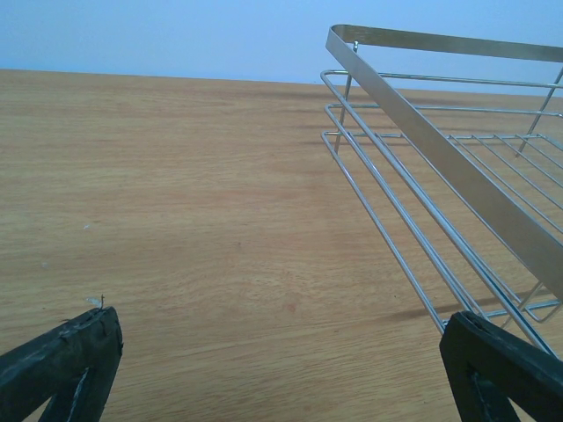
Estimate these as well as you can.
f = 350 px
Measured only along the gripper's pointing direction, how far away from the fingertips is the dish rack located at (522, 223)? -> Approx. 36 mm
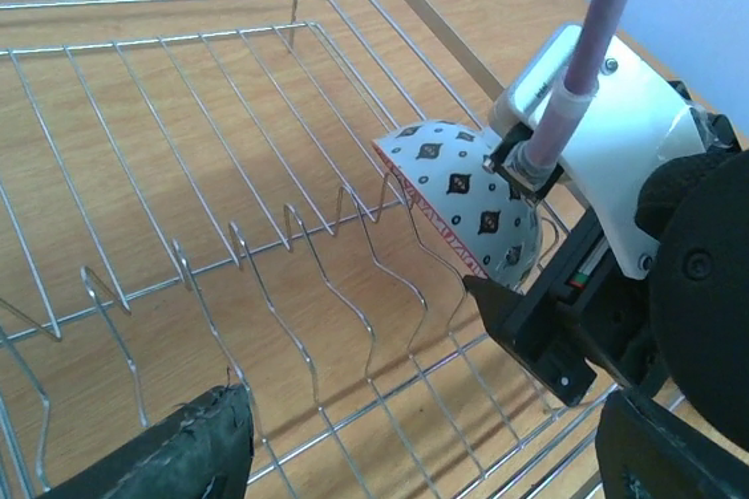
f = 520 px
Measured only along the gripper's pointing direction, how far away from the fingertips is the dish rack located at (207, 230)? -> Approx. 222 mm
